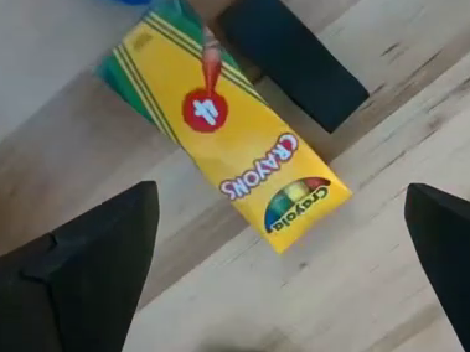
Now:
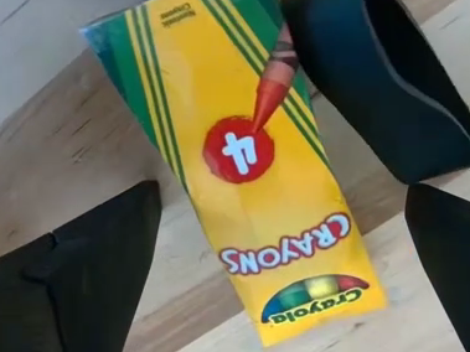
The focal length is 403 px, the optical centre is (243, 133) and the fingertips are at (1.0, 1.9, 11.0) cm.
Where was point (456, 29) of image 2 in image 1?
[342, 35]
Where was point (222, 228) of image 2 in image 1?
[214, 168]
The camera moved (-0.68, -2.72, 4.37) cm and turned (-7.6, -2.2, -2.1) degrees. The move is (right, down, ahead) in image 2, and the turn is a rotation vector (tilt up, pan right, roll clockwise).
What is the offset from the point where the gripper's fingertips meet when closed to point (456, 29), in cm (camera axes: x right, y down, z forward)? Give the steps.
Same point in image 1: (342, 35)
Lens distortion: small
With the camera's turn undone = (342, 35) rotated by (7.6, 2.2, 2.1) degrees = (368, -21)
Disparity in x = 368 − 456 = -88 px
Pixels from centre = 368 − 243 = 125 px
Depth = (focal length × move right − pixels from centre × move ahead) ÷ disparity = (403 × (-0.68) − 125 × 4.37) ÷ (-88) = (-274.04 − 546.25) ÷ (-88) = -820.29 ÷ (-88) = 9.3 cm
Right of the camera = (x − centre x) × depth ÷ focal length = (456 − 243) × 9.3 ÷ 403 = 4.9 cm
Down from the camera = (y − centre y) × depth ÷ focal length = (29 − 133) × 9.3 ÷ 403 = -2.4 cm
Offset = (right, down, depth) − fingertips = (4.9, -2.4, 9.3) − (1.0, 1.9, 11.0) = (3.9, -4.3, -1.7) cm
Would the fingertips close on that exact spot? no
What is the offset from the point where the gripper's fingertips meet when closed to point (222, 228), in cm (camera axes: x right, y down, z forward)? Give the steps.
Same point in image 1: (214, 168)
Lens distortion: small
With the camera's turn undone = (214, 168) rotated by (7.6, 2.2, 2.1) degrees = (229, 114)
Disparity in y = 114 − 228 = -114 px
Pixels from centre = 114 − 133 = -19 px
Depth = (focal length × move down − pixels from centre × move ahead) ÷ disparity = (403 × (-2.72) − (-19) × 4.37) ÷ (-114) = (-1096.16 − (-83.03)) ÷ (-114) = -1013.13 ÷ (-114) = 8.9 cm
Right of the camera = (x − centre x) × depth ÷ focal length = (222 − 243) × 8.9 ÷ 403 = -0.5 cm
Down from the camera = (y − centre y) × depth ÷ focal length = (228 − 133) × 8.9 ÷ 403 = 2.1 cm
Offset = (right, down, depth) − fingertips = (-0.5, 2.1, 8.9) − (1.0, 1.9, 11.0) = (-1.5, 0.2, -2.1) cm
Would the fingertips close on that exact spot? yes
